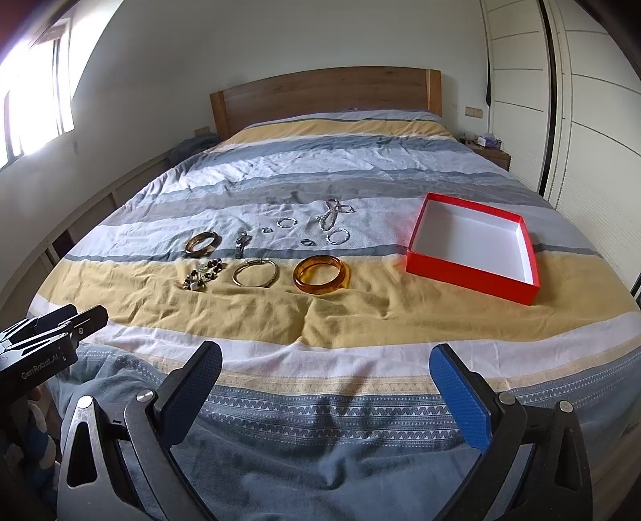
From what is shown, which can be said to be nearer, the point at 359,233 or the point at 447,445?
the point at 447,445

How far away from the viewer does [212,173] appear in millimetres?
934

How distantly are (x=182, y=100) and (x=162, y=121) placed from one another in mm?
288

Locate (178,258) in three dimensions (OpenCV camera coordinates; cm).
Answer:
(-29.7, -3.0, 43.5)

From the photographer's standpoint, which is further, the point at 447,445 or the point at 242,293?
the point at 242,293

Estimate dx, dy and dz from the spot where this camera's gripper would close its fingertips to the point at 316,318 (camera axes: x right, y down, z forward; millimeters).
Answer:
(-13, 18, 166)

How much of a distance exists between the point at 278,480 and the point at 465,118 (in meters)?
2.36

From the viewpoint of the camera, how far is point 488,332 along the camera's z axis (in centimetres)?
24.3

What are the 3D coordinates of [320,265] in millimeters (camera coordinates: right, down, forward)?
(-8, -11, 379)

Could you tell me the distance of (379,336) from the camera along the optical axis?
0.877 ft

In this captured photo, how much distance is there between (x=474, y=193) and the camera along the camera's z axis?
52.3cm

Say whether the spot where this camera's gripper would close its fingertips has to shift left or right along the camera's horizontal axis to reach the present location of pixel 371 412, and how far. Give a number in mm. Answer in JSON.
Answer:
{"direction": "right", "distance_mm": 41}

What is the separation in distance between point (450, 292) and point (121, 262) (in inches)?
26.98

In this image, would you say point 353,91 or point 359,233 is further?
point 353,91

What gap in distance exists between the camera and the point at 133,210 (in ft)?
2.41

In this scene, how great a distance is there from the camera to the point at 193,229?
20.01 inches

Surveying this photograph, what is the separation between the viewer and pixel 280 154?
1016mm

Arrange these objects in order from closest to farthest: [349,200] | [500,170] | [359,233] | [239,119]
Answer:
[359,233] < [349,200] < [500,170] < [239,119]

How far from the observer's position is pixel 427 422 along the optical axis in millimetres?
179

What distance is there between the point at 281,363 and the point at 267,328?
0.189 feet

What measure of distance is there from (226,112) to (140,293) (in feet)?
6.41

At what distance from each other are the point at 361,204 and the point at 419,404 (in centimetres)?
42.1

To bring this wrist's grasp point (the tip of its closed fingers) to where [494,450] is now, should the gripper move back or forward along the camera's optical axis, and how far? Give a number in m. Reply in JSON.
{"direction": "back", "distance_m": 0.089}

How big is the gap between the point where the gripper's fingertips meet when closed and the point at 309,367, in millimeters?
125

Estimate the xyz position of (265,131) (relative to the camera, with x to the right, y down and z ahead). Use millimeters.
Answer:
(-396, -931, 1398)

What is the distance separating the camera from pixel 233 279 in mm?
361

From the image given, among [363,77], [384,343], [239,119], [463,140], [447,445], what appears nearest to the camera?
[447,445]
